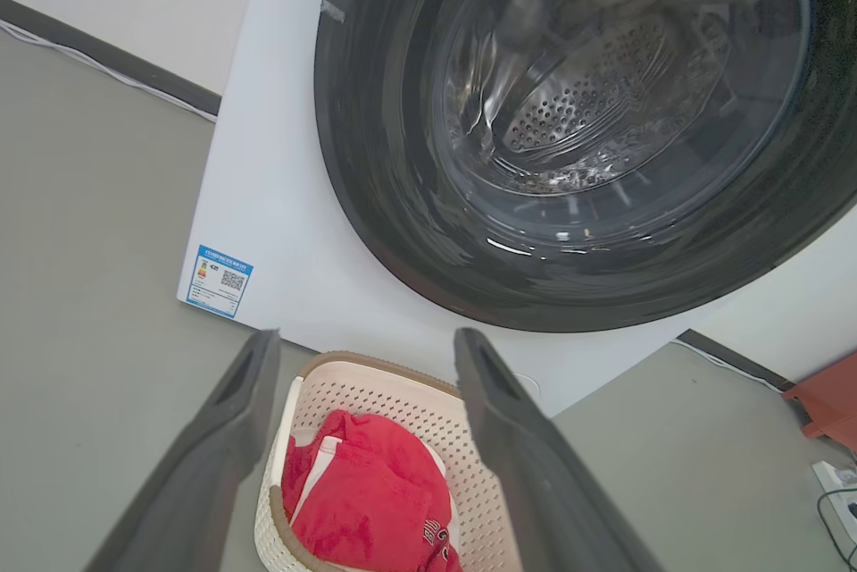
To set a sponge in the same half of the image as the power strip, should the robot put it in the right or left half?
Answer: right
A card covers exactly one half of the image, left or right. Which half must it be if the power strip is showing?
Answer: left
